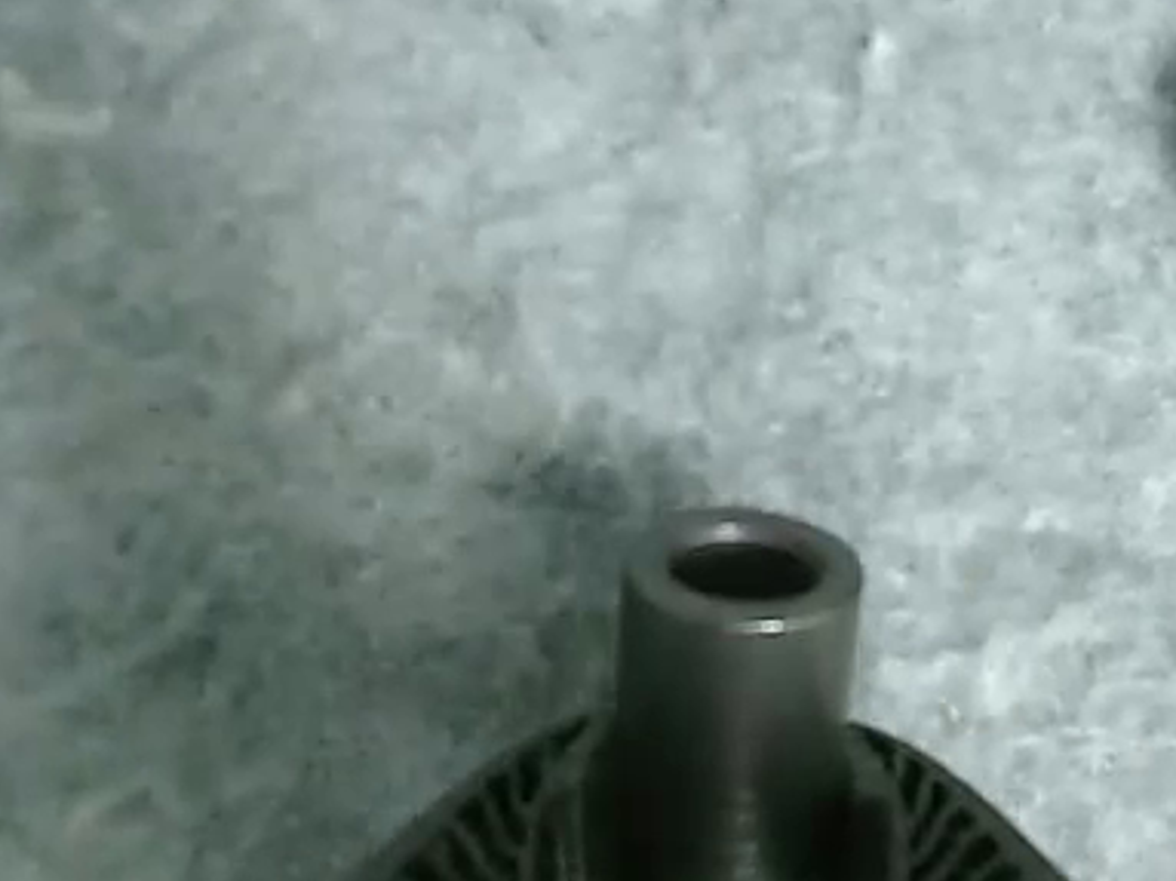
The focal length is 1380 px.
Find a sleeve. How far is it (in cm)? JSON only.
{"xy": [738, 679], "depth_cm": 9.7}
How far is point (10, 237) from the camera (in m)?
0.133
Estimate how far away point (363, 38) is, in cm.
14.1
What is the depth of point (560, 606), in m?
0.128
